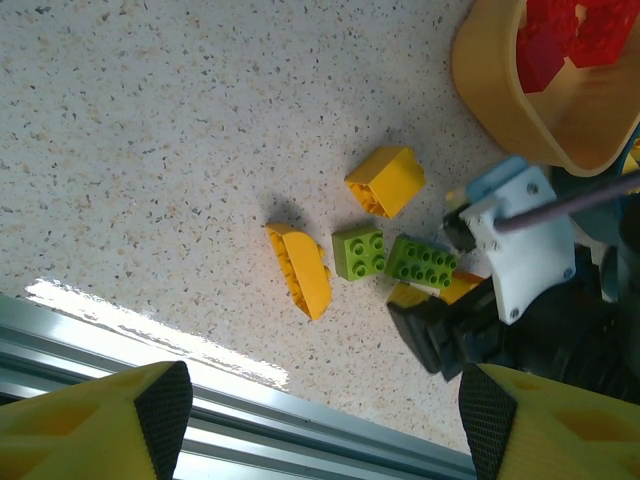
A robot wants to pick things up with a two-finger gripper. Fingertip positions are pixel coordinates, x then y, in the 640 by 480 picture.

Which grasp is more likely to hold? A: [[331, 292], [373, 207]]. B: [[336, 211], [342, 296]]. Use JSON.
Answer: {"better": "B", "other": "blocked"}

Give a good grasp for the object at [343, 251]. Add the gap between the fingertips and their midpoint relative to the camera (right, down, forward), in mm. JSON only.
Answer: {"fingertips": [[340, 217], [358, 286]], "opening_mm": 56, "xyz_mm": [22, 10, 285]}

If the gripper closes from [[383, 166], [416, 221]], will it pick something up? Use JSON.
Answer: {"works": false, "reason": "finger_hits_object"}

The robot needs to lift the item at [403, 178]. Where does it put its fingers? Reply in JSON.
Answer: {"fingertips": [[350, 135], [406, 215]]}

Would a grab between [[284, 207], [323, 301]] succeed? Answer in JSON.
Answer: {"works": true}

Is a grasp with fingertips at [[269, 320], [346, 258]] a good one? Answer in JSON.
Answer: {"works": true}

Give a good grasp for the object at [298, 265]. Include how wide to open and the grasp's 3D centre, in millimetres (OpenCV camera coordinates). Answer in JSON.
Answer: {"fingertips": [[269, 277], [327, 248]], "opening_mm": 45, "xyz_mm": [-14, 16, 266]}

